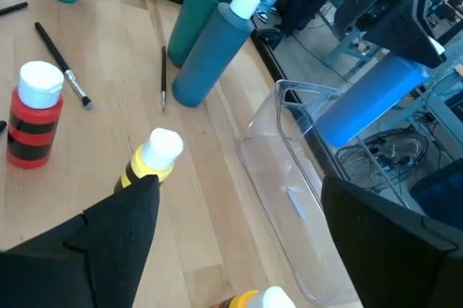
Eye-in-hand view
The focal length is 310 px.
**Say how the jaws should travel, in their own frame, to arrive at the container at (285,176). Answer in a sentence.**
In the end effector's own frame, reaching the container at (285,176) takes a move of 9 centimeters to the right, 15 centimeters down and 30 centimeters forward.

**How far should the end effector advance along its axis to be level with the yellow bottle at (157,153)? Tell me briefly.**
11 centimeters forward.

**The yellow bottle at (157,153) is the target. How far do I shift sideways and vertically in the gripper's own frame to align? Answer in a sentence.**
The gripper should go 5 centimeters to the left and 4 centimeters down.

